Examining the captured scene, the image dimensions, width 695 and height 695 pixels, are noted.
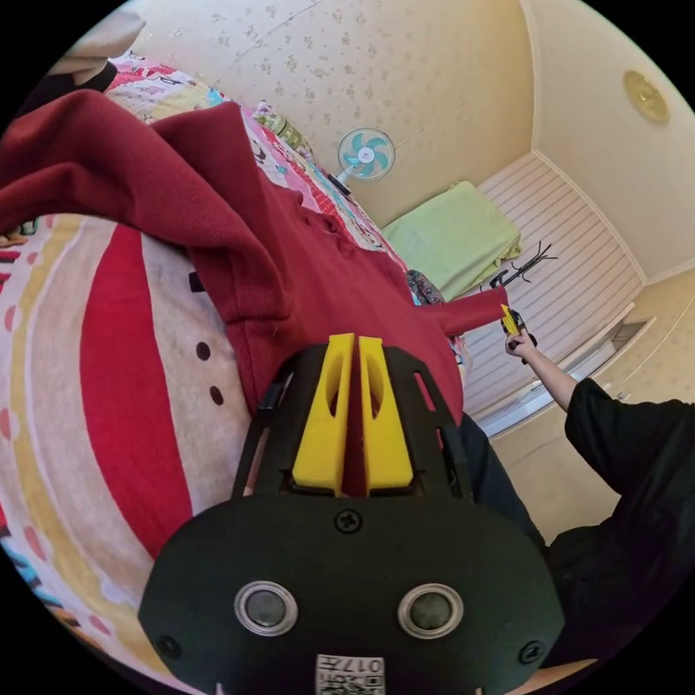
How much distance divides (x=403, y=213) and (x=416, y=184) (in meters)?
0.419

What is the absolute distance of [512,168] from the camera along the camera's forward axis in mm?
2101

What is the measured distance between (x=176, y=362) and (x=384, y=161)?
1923 millimetres

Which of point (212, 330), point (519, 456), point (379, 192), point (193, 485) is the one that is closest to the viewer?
point (193, 485)

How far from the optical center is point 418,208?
2.408m

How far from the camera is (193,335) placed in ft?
0.334

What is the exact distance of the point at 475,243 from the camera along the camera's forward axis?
7.188ft

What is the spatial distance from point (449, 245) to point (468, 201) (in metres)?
0.671

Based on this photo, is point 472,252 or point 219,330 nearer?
point 219,330

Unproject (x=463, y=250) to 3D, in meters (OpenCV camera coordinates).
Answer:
(1.296, -1.097, 2.247)

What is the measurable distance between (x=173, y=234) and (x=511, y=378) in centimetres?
318.9

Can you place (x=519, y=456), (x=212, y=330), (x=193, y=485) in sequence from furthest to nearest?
(x=519, y=456)
(x=212, y=330)
(x=193, y=485)

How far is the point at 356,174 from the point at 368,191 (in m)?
0.613

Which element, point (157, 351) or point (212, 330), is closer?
point (157, 351)

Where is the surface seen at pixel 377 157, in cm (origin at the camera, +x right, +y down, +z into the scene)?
(20.0, -140.4, 133.6)

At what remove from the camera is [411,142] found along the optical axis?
1590 millimetres

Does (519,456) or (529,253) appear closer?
(519,456)

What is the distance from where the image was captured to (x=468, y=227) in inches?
86.81

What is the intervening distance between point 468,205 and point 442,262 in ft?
2.757

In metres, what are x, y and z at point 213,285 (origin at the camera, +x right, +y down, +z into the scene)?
(-0.078, -0.035, 0.117)

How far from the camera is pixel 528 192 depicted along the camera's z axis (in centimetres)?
205.8

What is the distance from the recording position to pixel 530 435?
136.3 centimetres

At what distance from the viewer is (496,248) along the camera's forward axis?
2120 millimetres
